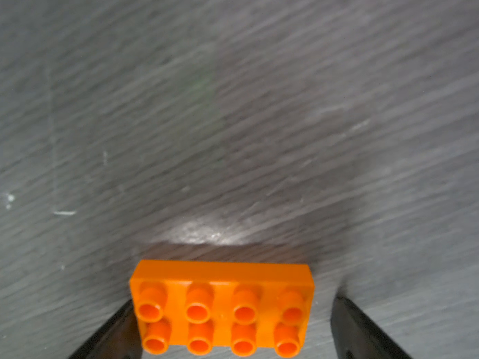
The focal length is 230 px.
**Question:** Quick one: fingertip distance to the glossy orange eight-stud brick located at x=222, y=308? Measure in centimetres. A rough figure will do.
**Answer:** Looks like 2 cm.

